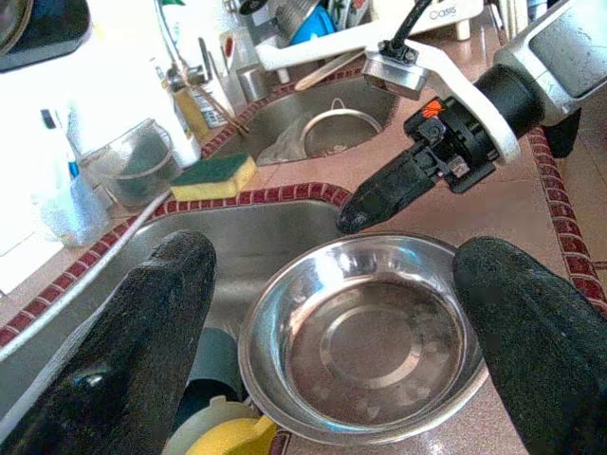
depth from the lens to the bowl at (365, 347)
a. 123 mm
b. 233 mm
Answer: b
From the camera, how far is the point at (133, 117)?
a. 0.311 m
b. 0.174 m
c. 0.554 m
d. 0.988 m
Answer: c
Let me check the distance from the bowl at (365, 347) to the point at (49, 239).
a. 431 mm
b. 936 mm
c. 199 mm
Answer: a
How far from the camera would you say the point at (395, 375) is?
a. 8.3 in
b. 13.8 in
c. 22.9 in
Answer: a
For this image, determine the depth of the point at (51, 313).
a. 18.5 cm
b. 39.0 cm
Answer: b
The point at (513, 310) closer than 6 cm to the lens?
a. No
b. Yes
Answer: a
